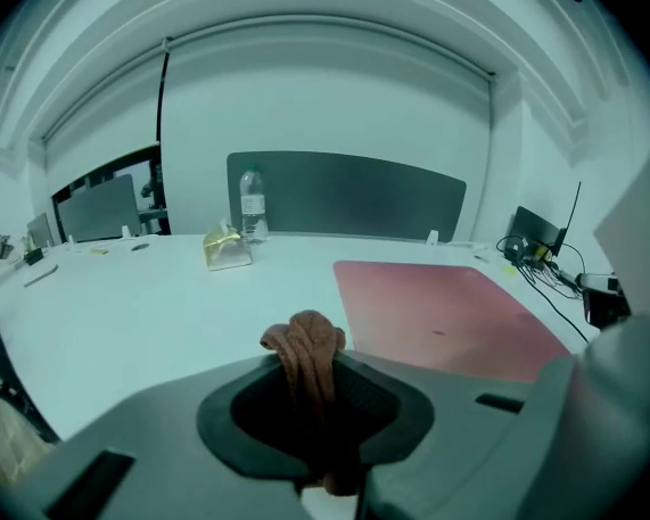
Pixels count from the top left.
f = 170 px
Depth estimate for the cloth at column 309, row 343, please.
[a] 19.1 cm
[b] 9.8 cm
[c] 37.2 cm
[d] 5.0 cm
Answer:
b
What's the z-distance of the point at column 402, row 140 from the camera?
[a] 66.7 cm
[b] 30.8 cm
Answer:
a
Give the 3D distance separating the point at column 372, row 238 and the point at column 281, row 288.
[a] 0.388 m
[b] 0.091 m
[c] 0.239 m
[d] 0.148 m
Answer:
a
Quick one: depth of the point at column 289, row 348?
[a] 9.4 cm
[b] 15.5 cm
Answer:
a
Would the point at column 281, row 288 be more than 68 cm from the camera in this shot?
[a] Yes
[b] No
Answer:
b
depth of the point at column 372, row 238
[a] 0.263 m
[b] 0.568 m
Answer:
b
